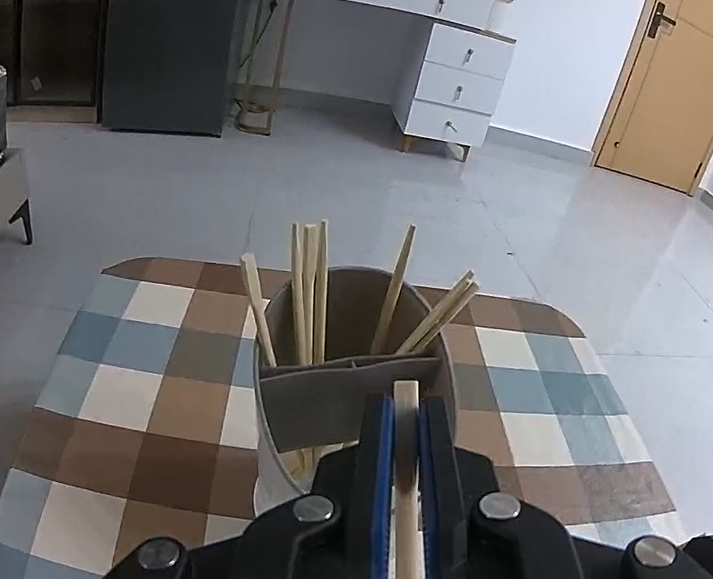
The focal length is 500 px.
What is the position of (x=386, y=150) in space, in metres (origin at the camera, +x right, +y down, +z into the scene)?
(0.117, -0.565, 1.964)

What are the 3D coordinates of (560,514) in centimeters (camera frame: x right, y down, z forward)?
(17.0, 19.4, 36.8)

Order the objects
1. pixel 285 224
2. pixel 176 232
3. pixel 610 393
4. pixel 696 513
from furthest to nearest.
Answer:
pixel 285 224 > pixel 176 232 > pixel 696 513 > pixel 610 393

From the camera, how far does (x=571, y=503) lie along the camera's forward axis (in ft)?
1.24

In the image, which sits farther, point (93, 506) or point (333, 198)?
point (333, 198)

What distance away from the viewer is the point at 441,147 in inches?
84.17

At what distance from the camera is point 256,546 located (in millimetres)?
69

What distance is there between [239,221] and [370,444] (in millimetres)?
1296

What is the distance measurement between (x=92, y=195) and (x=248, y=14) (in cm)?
101.7

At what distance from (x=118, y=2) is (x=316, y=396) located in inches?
68.18

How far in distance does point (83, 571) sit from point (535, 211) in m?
1.83

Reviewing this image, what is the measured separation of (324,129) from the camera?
6.661ft

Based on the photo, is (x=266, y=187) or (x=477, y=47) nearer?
(x=266, y=187)

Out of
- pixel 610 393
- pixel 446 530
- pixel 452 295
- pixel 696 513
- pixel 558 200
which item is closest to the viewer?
pixel 446 530

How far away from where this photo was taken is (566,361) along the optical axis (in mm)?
536

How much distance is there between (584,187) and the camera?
218.8cm

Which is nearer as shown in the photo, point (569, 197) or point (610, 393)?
point (610, 393)

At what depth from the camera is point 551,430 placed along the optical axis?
0.45 m

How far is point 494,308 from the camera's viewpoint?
1.957ft

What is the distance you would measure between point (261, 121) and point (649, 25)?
2064 millimetres

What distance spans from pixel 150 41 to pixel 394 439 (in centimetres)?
180.5

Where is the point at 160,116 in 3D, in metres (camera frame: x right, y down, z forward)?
(-0.739, -0.638, 1.675)

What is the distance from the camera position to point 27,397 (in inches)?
28.91
